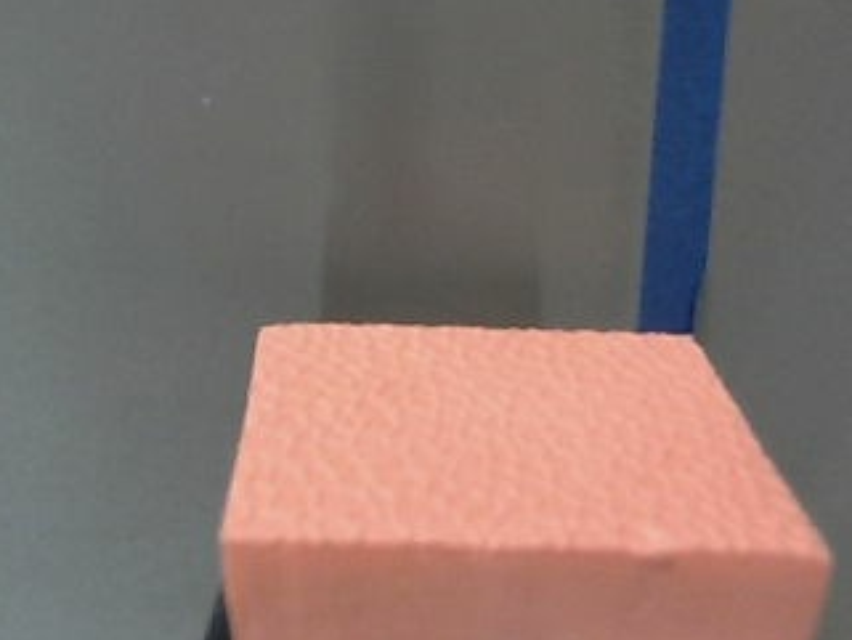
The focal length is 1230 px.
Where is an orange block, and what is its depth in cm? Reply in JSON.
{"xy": [526, 566], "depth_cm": 11.5}
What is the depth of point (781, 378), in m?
0.194
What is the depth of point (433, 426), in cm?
13.8
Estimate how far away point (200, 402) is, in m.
0.194
